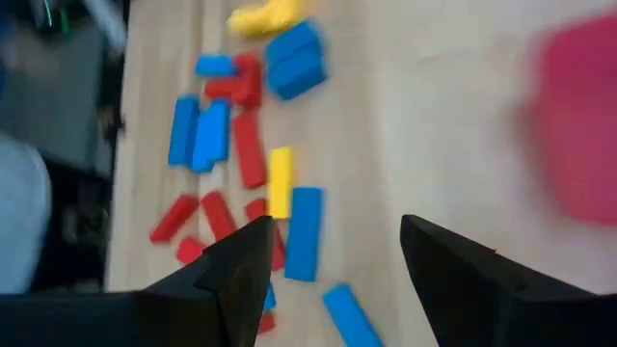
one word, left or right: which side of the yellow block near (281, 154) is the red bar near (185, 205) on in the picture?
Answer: left
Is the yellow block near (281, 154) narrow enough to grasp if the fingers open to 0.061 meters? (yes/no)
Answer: yes
